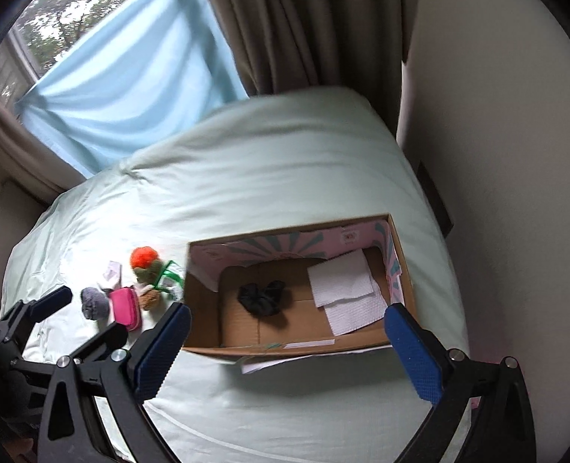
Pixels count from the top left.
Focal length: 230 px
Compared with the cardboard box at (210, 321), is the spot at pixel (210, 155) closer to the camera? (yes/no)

No

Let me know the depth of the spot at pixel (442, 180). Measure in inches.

21.1 in

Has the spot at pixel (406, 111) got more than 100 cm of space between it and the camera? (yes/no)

No

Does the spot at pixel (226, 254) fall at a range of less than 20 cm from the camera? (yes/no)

No

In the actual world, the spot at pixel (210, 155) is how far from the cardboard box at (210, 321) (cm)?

43.9 cm

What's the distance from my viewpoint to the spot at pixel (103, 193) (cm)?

68.6 cm

